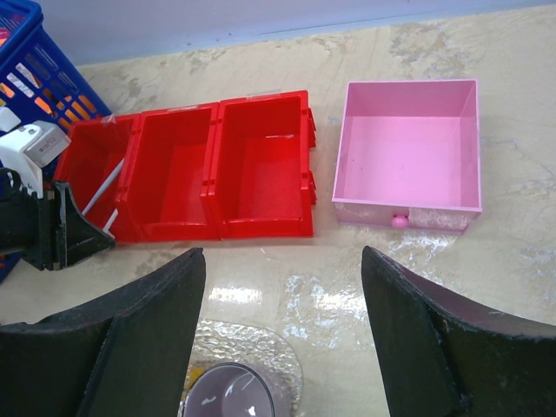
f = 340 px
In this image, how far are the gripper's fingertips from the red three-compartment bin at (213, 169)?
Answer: About 28.9 cm.
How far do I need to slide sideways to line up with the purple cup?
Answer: Left: 5.6 cm.
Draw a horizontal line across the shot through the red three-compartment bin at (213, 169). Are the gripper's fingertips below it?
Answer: Yes.
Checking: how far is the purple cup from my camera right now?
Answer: About 35.6 cm.
